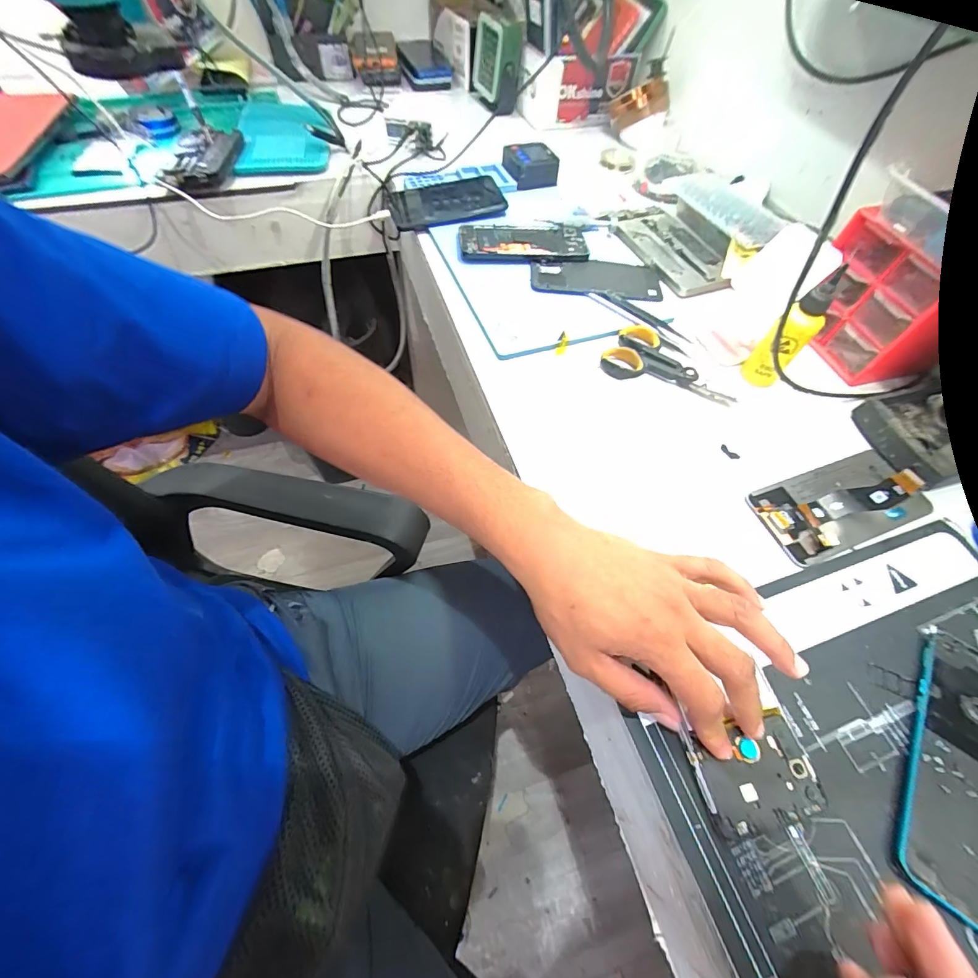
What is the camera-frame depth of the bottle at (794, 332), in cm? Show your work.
Opposite edges: (847, 264), (744, 380)
Physical size parallel to the image plane ≈ 14.7 cm
Size in pixels = √((847 - 744)² + (380 - 264)²) = 155 px
Focal length ≈ 420 px
Depth = focal length × physical size / size in pixels = 420 × 14.7 / 155 = 39.8 cm
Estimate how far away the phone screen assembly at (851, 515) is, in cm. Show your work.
Opposite edges: (769, 534), (920, 476)
Physical size parallel to the image plane ≈ 13.6 cm
Size in pixels = √((920 - 769)² + (534 - 476)²) = 162 px
Depth = focal length × physical size / size in pixels = 420 × 13.6 / 162 = 35.3 cm
